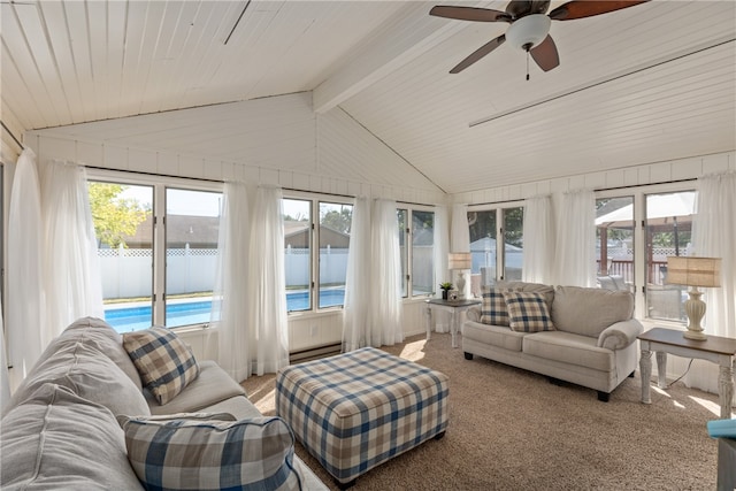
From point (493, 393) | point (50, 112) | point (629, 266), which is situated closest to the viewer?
point (50, 112)

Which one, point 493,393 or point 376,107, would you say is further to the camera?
point 376,107

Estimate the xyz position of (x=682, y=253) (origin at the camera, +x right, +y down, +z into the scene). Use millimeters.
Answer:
(3509, 90, 3783)

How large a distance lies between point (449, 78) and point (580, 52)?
3.87 ft

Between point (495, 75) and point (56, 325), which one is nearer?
point (56, 325)

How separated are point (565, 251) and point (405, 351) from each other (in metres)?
2.53

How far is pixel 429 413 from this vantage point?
240cm

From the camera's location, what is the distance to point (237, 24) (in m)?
2.21

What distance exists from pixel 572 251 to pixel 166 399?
464 centimetres

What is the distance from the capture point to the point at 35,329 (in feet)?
8.22

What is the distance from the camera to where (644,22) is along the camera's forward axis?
253 centimetres

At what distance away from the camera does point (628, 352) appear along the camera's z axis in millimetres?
3477

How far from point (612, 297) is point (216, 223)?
445cm

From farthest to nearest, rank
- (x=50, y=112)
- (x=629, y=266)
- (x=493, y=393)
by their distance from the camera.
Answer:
(x=629, y=266) > (x=493, y=393) > (x=50, y=112)

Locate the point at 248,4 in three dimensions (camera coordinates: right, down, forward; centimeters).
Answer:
(-71, -144, 203)

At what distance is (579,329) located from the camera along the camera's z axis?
3.81 m

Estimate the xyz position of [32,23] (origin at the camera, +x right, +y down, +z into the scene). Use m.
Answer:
(-1.50, -0.99, 1.52)

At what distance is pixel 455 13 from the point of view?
1.97 m

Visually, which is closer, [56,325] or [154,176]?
[56,325]

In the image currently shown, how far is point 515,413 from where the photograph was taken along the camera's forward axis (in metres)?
2.94

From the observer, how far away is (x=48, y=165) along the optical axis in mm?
2828

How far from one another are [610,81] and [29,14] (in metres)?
4.02

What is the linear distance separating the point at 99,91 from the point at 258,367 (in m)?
2.95
